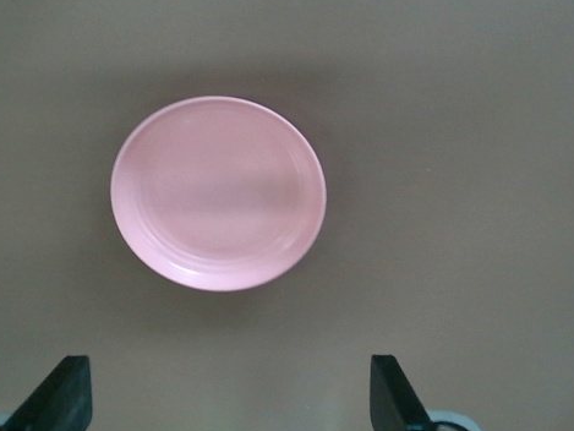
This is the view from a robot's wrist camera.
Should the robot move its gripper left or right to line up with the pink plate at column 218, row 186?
left
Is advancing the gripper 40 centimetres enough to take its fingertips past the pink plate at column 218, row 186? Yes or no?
yes
